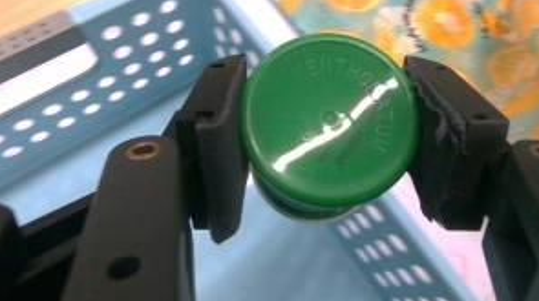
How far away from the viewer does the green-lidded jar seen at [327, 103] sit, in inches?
Estimated at 3 inches.
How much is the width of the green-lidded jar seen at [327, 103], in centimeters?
About 4 centimeters across.
